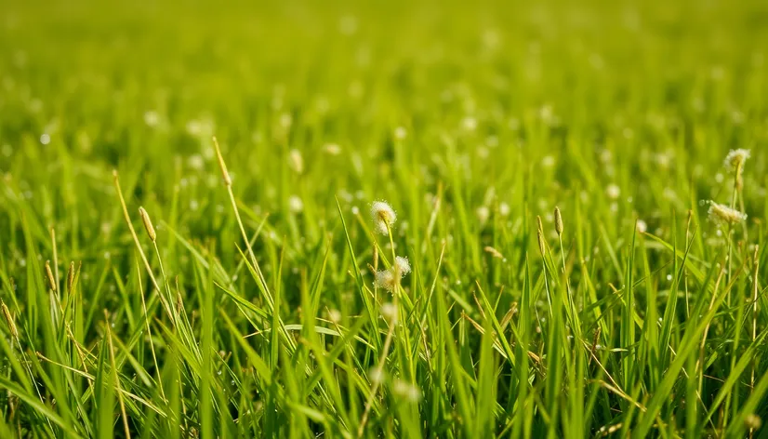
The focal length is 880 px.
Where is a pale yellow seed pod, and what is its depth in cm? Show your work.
Pixel: (222, 164)
Edge pixels: (214, 136), (229, 185)
Size in pixels = √((229 - 214)² + (185 - 136)²) = 51 px
True size ≈ 2.5 cm
Depth = focal length · true size / size in pixels = 880 · 2.5 / 51 = 43.1 cm
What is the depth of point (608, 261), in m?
0.548
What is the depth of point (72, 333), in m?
0.436
